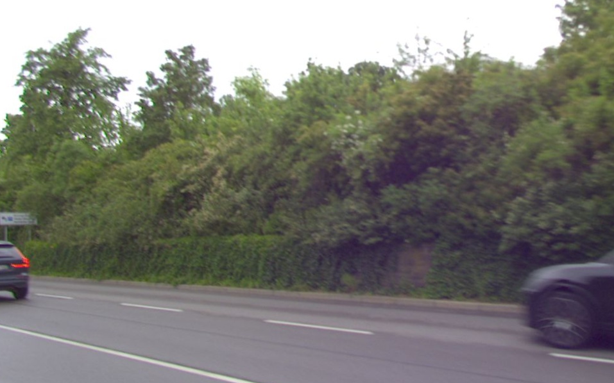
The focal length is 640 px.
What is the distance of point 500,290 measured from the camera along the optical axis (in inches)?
489

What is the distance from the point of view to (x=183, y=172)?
75.3 ft

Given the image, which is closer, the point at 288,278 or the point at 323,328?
the point at 323,328

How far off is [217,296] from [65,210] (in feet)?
63.5

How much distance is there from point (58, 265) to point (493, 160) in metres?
22.8

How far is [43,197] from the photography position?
3420cm

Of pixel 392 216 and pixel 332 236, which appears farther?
pixel 332 236

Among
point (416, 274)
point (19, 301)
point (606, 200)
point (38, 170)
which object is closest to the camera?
point (606, 200)

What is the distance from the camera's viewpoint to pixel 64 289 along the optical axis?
83.2ft

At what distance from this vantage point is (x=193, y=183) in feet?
78.5

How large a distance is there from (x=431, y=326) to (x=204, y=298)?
30.5 feet

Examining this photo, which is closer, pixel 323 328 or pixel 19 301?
pixel 323 328

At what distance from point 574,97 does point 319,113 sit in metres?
8.98

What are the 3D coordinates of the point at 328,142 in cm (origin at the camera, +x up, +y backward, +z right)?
(127, -1734, 60)

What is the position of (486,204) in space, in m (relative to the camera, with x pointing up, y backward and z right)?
(-0.25, -12.90, 3.71)

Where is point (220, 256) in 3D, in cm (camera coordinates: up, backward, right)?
(-198, -2041, -262)

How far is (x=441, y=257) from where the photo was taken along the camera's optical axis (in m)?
13.9

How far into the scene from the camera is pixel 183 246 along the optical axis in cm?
2249

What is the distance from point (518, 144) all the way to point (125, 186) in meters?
18.6

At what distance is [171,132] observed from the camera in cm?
3177

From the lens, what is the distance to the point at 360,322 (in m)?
11.7

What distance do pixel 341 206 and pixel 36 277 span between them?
27.1 feet

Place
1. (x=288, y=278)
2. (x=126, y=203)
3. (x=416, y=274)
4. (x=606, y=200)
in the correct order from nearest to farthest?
1. (x=606, y=200)
2. (x=416, y=274)
3. (x=288, y=278)
4. (x=126, y=203)
